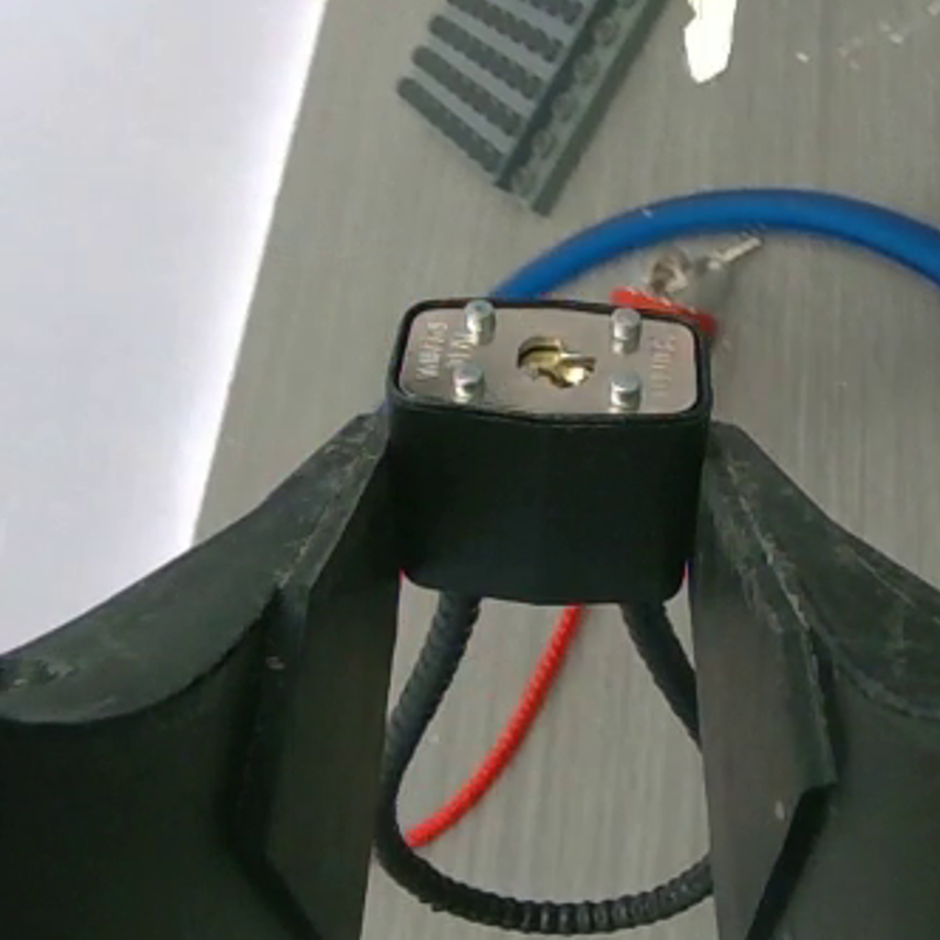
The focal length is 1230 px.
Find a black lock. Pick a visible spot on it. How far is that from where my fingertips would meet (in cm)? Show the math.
Where the fingertips would meet: at (536, 445), depth ≈ 14.9 cm
Black lock: at (550, 392), depth ≈ 12.5 cm
Forward = object depth − fingertip depth = 12.5 − 14.9 = -2.4 cm
Right of the fingertips ≈ 0.2 cm
Down from the fingertips ≈ -0.8 cm
Total distance = √(forward² + right² + down²) = √((-2.4)² + 0.2² + (-0.8)²) = 2.5 cm
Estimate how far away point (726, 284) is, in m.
0.370
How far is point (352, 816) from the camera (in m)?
0.111
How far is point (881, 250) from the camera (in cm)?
31.5
